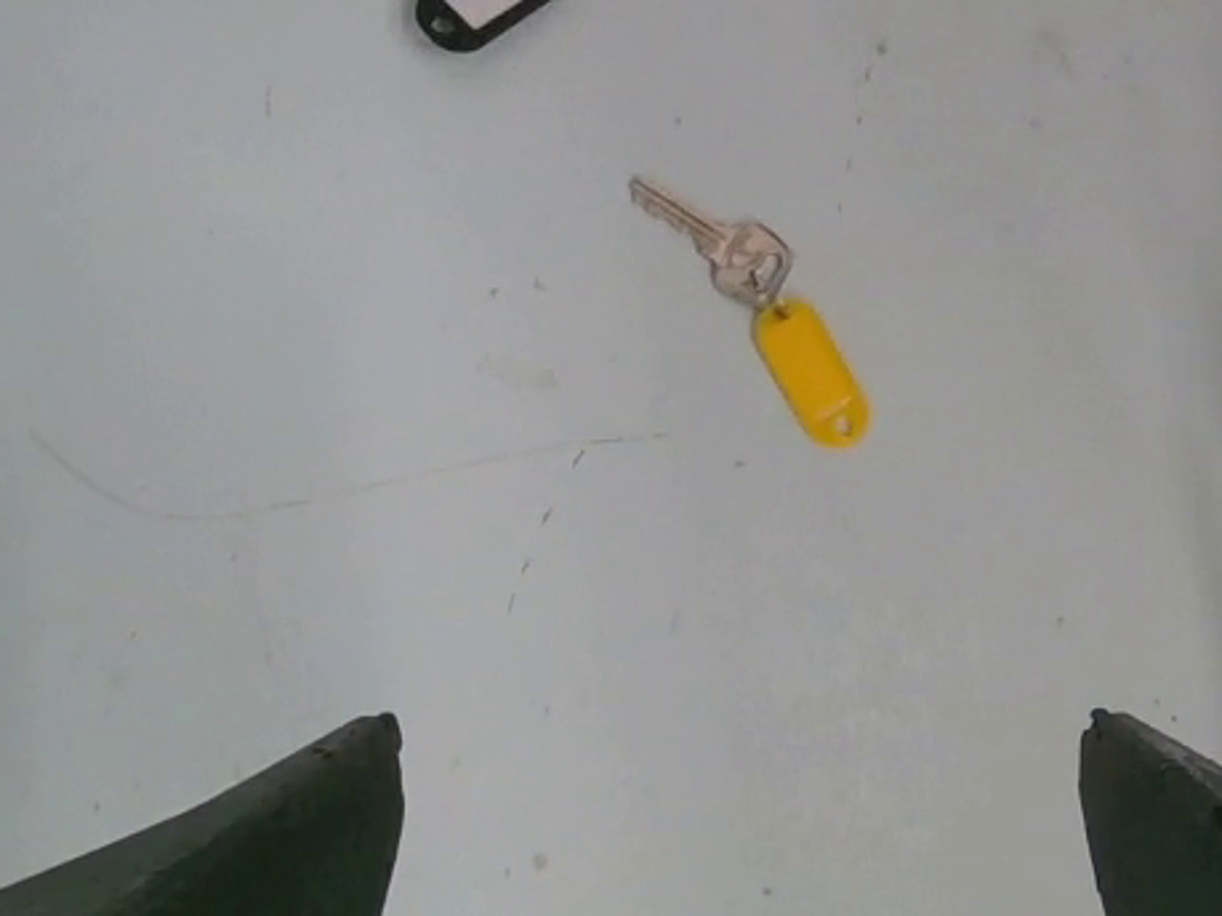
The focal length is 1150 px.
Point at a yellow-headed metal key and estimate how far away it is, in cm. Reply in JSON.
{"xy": [749, 256], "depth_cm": 35.0}
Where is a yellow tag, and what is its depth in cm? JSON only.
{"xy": [797, 344], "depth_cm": 35.1}
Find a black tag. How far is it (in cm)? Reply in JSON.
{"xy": [475, 22], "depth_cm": 32.6}
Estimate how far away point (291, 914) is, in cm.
11.2
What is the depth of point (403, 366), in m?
0.318
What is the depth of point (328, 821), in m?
0.121
